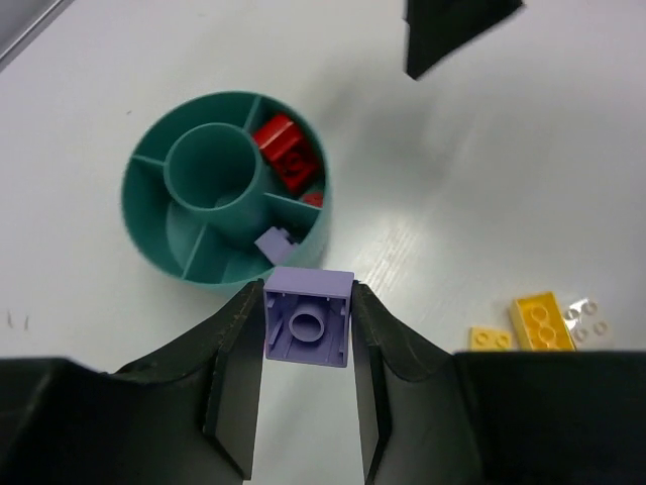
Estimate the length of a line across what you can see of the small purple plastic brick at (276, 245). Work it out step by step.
Real size ~ 2.4 cm
Endpoints: (265, 255), (289, 234)
Apparent size = sqrt((289 - 265)**2 + (255 - 234)**2) = 32 px
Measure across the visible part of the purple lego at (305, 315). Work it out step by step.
Real size ~ 3.5 cm
Endpoints: (302, 361), (310, 269)
Apparent size = sqrt((310 - 302)**2 + (361 - 269)**2) = 92 px
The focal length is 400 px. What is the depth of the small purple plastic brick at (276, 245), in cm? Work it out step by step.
Distance from the camera = focal length * real size / apparent size = 400 * 2.4 / 32 = 30.0 cm
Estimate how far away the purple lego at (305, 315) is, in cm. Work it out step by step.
Distance from the camera = focal length * real size / apparent size = 400 * 3.5 / 92 = 15.2 cm
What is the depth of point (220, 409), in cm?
7.9
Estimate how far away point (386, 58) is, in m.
0.409
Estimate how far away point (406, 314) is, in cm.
33.5
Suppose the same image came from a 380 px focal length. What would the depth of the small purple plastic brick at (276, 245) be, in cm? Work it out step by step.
Distance from the camera = focal length * real size / apparent size = 380 * 2.4 / 32 = 28.5 cm
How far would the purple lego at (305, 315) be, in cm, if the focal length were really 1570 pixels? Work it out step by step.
Distance from the camera = focal length * real size / apparent size = 1570 * 3.5 / 92 = 59.7 cm
